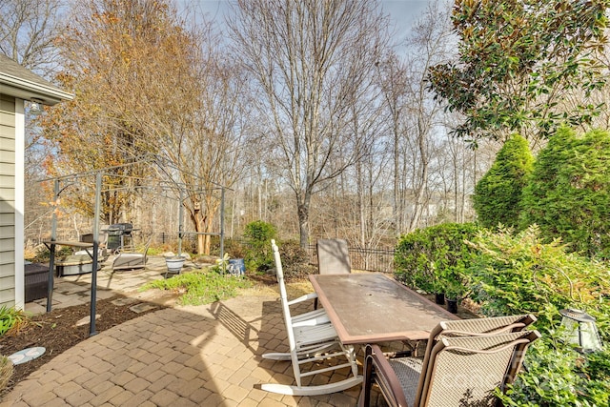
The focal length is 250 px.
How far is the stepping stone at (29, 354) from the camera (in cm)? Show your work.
Edge pixels: (10, 360), (45, 348)
Actual size ≈ 39.4 cm
Size in pixels = √((45 − 10)² + (360 − 348)²) = 37 px
Distance from the camera = focal length × actual size ÷ size in pixels = 250 × 39.4 ÷ 37 = 266.2 cm
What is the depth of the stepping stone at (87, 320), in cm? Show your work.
Edge pixels: (75, 326), (99, 314)
Actual size ≈ 37.6 cm
Size in pixels = √((99 − 75)² + (326 − 314)²) = 27 px
Distance from the camera = focal length × actual size ÷ size in pixels = 250 × 37.6 ÷ 27 = 348.1 cm
